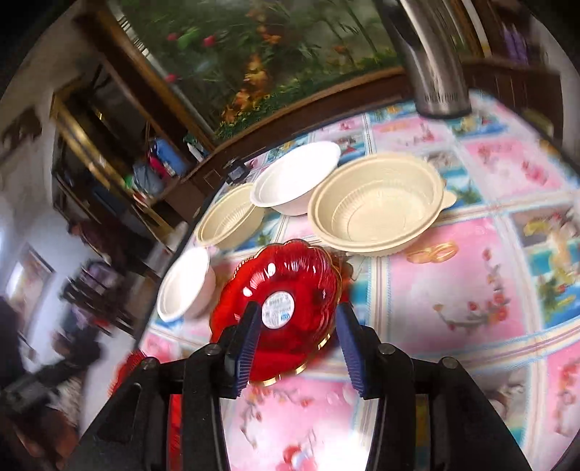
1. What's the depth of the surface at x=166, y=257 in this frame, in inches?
about 108.4 in
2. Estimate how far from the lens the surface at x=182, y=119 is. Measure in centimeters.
about 119.0 cm
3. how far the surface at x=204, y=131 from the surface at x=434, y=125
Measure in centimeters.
about 145.6 cm
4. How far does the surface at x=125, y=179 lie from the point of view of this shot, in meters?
about 1.592 m
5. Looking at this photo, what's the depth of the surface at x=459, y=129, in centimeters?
about 27.0 cm
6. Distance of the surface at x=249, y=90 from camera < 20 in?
no
